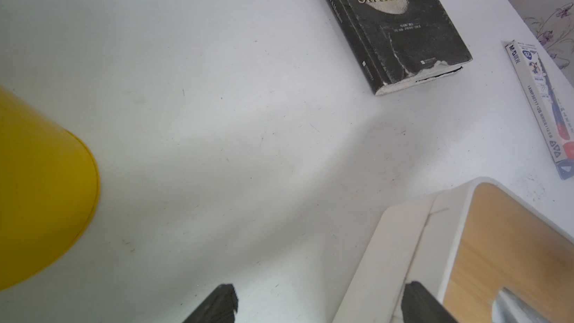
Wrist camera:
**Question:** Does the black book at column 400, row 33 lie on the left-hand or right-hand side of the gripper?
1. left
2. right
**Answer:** 2. right

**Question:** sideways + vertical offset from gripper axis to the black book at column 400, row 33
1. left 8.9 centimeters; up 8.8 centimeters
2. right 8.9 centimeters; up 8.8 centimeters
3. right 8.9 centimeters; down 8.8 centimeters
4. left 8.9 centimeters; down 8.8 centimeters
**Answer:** 2. right 8.9 centimeters; up 8.8 centimeters

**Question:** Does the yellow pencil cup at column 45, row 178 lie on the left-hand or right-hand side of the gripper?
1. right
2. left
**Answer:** 2. left

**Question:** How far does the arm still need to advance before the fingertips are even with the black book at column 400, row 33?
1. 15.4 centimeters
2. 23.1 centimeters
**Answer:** 2. 23.1 centimeters

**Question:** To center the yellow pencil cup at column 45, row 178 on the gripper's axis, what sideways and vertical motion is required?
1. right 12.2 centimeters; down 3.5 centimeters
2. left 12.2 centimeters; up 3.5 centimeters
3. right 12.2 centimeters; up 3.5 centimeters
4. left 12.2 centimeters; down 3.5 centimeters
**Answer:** 2. left 12.2 centimeters; up 3.5 centimeters

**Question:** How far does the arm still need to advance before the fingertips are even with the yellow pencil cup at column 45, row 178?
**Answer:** 2.7 centimeters

